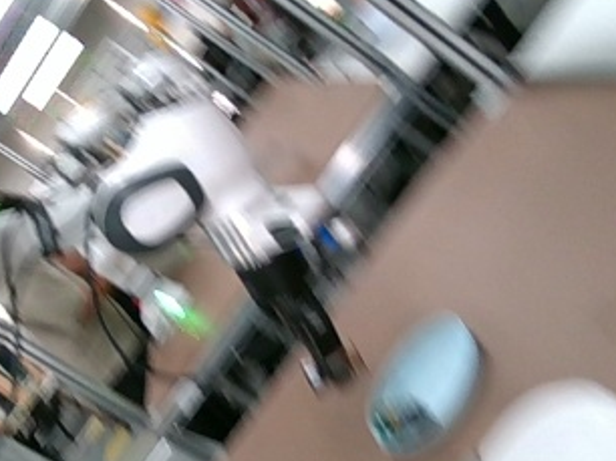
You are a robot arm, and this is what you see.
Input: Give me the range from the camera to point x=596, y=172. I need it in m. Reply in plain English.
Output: Point x=596, y=172 lies at roughly 1.011 m from the camera.
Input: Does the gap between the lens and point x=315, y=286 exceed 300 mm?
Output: Yep
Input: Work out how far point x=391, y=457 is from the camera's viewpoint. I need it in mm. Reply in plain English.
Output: From the lens, point x=391, y=457 is about 987 mm away.
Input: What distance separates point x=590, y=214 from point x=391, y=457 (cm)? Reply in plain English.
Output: A straight line from point x=590, y=214 to point x=391, y=457 would be 37.8 cm long.
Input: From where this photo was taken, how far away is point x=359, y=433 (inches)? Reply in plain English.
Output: Point x=359, y=433 appears at a camera distance of 42.8 in.
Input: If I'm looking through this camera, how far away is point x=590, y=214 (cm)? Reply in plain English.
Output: The distance between the lens and point x=590, y=214 is 96.3 cm.
